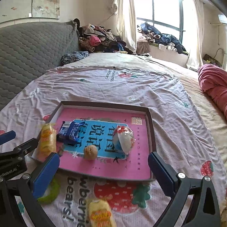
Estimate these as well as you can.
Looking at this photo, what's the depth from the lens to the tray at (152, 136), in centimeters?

26.3

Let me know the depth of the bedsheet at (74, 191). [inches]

6.7

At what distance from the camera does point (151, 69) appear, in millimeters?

814

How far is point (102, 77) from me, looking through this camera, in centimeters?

56.9

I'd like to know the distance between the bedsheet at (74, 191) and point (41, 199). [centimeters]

8.0

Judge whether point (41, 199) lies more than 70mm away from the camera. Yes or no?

yes

